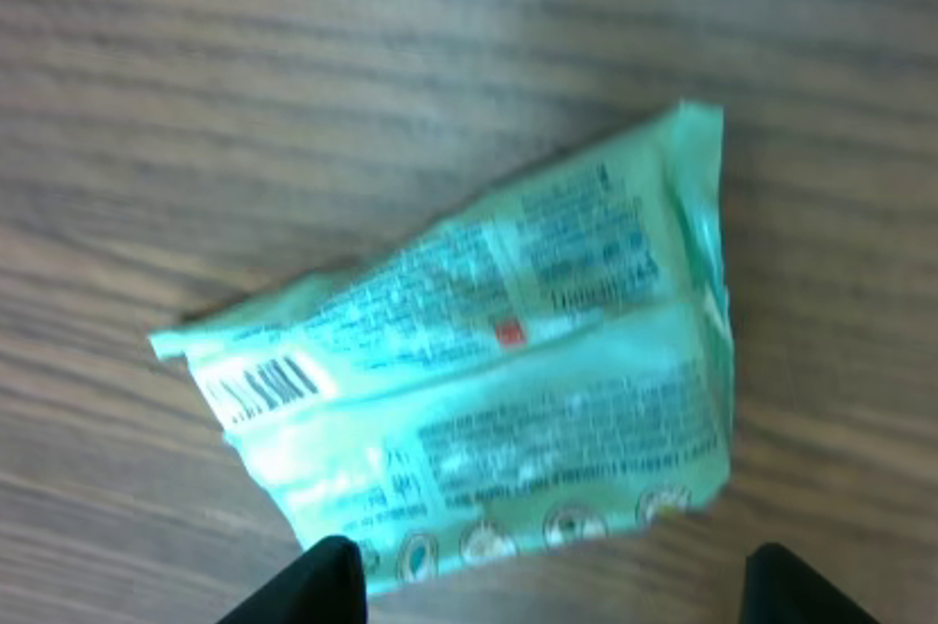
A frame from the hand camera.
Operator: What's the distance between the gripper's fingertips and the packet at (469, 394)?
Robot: 2.3 in.
